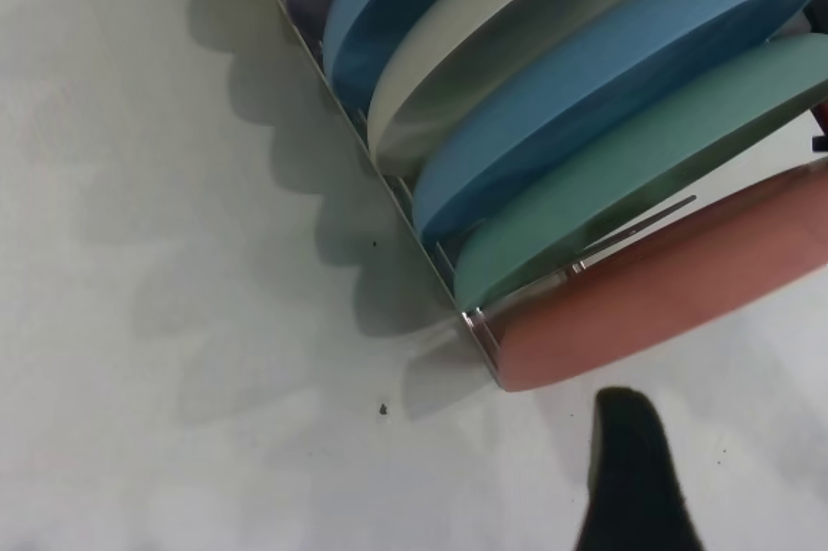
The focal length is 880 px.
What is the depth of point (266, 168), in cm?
39.3
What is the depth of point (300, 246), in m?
0.390
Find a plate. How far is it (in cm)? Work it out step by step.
Location: (722, 7)
Edge pixels: (575, 35), (626, 116)
Size in the image = √((626 - 575)² + (116 - 35)²) = 96 px
True size ≈ 3.4 cm
Depth = focal length · true size / size in the image = 880 · 3.4 / 96 = 31.2 cm
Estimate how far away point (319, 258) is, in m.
0.393
